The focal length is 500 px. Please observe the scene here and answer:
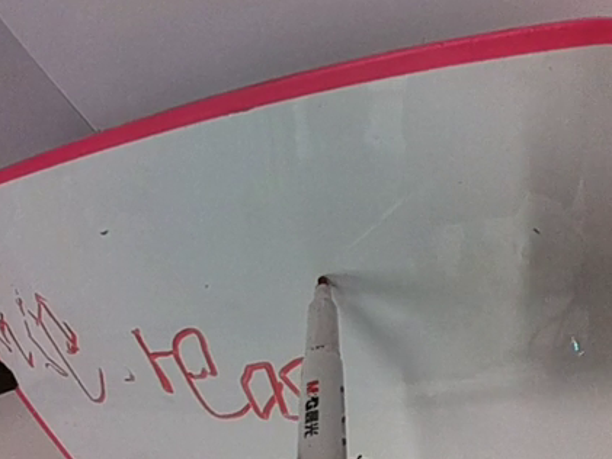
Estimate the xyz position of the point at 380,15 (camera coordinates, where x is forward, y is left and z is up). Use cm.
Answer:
(41.5, -6.5, 19.1)

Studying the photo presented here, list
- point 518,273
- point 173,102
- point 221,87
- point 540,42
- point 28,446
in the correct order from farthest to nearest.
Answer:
point 173,102 → point 221,87 → point 28,446 → point 518,273 → point 540,42

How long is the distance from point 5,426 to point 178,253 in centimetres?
49.3

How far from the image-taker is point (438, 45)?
10.5cm

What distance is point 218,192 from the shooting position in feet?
0.48

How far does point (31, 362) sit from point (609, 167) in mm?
287

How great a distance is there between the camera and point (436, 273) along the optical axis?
13.4cm

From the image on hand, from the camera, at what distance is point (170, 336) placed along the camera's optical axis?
0.618ft

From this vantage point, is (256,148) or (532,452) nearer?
(256,148)

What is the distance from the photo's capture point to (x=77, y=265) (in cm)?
18.9

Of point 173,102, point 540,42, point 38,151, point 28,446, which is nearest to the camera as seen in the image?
point 540,42

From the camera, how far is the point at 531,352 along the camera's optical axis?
0.14m

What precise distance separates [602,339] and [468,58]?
0.291 ft

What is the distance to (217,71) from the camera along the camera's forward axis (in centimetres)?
57.0

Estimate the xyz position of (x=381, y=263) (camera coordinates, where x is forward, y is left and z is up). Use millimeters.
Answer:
(139, -21, -10)

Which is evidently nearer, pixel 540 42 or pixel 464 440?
pixel 540 42

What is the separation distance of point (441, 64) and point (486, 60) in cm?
1.0

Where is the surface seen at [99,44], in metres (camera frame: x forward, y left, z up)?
(0.606, 0.279, 0.248)

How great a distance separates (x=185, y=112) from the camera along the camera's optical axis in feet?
0.45

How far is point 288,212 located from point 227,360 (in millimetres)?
73

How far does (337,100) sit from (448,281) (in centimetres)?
5.8

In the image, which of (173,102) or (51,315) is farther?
(173,102)

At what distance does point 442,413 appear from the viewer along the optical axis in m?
0.16
